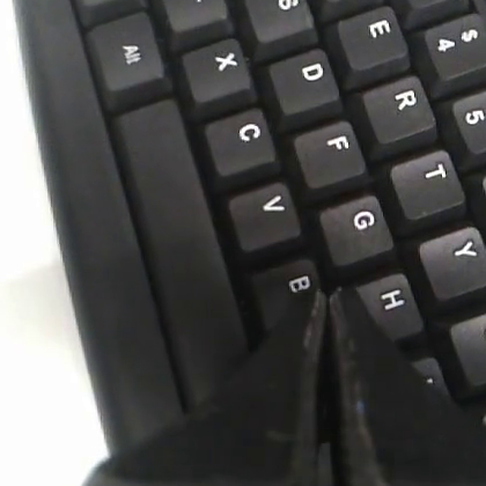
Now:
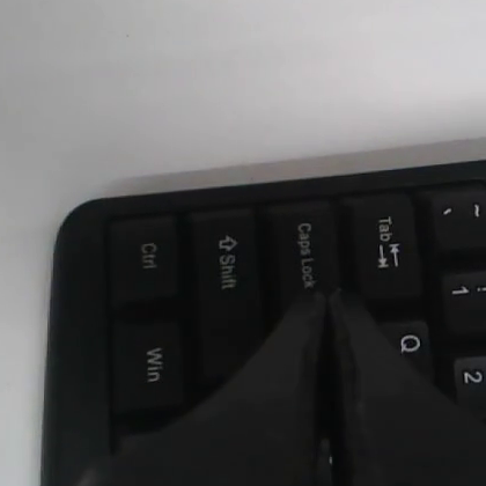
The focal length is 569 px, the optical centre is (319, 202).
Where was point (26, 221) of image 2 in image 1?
out of view
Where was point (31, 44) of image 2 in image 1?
out of view
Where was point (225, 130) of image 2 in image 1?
out of view
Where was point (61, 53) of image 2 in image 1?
out of view
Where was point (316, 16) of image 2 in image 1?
out of view
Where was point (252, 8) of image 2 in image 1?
out of view
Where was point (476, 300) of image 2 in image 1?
out of view
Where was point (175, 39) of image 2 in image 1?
out of view
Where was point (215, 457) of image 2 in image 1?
on the gripper
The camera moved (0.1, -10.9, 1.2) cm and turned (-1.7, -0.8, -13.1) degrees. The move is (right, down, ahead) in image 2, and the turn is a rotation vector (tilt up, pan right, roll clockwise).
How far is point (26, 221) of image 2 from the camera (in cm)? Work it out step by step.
Same point in image 1: out of view, so can't triangulate
Depth by eye ≈ 15.4 cm
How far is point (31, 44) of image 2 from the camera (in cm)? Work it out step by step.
Same point in image 1: out of view, so can't triangulate
Depth by eye ≈ 16.3 cm
